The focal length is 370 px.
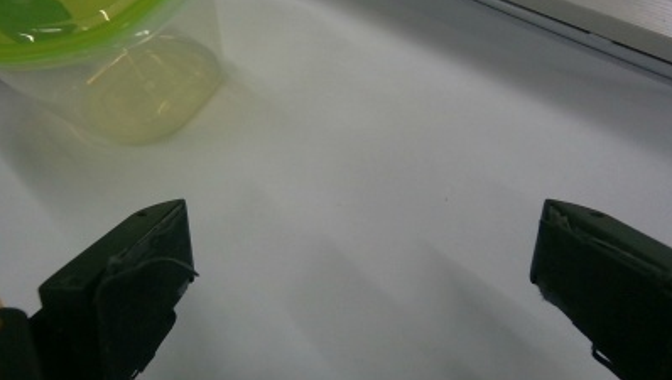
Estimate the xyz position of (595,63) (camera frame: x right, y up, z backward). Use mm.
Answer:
(118, 58, -169)

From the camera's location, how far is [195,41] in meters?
0.197

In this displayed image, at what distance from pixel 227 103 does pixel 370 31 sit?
8.3 centimetres

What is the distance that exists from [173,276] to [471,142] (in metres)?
0.124

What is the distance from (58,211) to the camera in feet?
0.494

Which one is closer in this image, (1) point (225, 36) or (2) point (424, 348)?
(2) point (424, 348)

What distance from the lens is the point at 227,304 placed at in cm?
12.7

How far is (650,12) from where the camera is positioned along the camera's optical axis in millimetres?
161

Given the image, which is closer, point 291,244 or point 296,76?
point 291,244

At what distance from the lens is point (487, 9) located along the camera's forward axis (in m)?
0.191

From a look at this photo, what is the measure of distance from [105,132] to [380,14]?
0.151 meters

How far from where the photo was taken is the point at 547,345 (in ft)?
0.379

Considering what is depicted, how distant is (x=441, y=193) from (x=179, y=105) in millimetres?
127

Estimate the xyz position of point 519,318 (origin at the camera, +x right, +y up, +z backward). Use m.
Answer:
(0.060, -0.042, -0.120)

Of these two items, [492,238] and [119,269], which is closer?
[119,269]

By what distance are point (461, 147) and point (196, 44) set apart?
0.484 ft

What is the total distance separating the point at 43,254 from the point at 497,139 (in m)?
0.189

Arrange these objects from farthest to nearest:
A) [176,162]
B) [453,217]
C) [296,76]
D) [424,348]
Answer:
[296,76], [176,162], [453,217], [424,348]

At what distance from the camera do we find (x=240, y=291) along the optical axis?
0.424 feet

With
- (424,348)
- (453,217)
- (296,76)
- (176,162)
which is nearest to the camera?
(424,348)

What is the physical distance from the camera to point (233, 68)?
0.185 meters

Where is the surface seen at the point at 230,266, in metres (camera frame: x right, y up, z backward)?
(-0.039, -0.028, -0.134)

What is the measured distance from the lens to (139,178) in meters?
0.156
